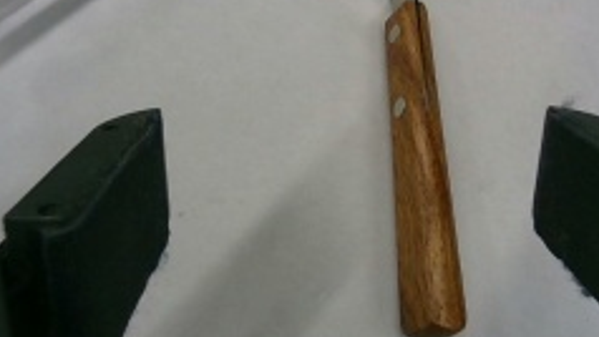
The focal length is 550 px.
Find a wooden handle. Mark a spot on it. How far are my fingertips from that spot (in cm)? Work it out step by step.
Where the fingertips would meet: pixel (355, 139), depth ≈ 11.4 cm
Wooden handle: pixel (429, 267), depth ≈ 13.0 cm
Ahead = object depth − fingertip depth = 13.0 − 11.4 = 1.6 cm
Right of the fingertips ≈ 1.9 cm
Down from the fingertips ≈ 3.2 cm
Total distance = √(ahead² + right² + down²) = √(1.6² + 1.9² + 3.2²) = 4.1 cm
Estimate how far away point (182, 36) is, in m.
0.172
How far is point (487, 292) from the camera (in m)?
0.144
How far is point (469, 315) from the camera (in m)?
0.140
